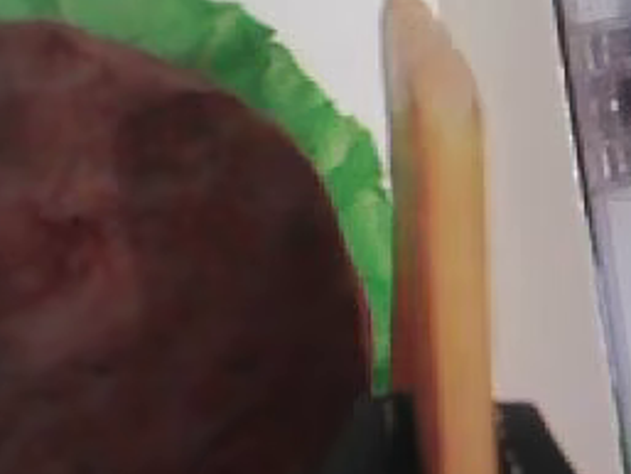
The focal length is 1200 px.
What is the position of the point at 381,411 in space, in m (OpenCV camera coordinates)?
(0.006, 0.016, 0.114)

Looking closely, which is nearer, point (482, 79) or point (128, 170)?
point (128, 170)

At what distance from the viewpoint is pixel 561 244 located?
0.733ft

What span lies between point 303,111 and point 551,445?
85 millimetres

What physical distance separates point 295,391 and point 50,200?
4.1cm

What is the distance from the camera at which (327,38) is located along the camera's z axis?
215 millimetres

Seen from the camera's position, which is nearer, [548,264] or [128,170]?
[128,170]

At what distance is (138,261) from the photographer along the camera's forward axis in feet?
0.486

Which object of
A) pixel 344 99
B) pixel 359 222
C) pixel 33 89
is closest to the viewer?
pixel 33 89

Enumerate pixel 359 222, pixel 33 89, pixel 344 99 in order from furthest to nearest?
pixel 344 99
pixel 359 222
pixel 33 89

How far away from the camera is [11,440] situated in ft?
0.471

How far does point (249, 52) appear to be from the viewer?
17.3 cm

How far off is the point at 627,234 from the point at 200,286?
4.45 inches

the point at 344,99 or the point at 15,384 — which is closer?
the point at 15,384

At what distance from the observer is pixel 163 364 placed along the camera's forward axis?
151 mm

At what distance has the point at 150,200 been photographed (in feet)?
0.487

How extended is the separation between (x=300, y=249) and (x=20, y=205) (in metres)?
0.037

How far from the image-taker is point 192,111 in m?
0.150

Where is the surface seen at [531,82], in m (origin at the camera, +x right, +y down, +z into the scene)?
(0.040, -0.029, 0.219)

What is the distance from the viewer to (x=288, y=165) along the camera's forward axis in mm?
158

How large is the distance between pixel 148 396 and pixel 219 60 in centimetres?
4.9

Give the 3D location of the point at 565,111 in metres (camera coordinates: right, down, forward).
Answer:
(0.046, -0.023, 0.217)

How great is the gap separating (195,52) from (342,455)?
80 mm
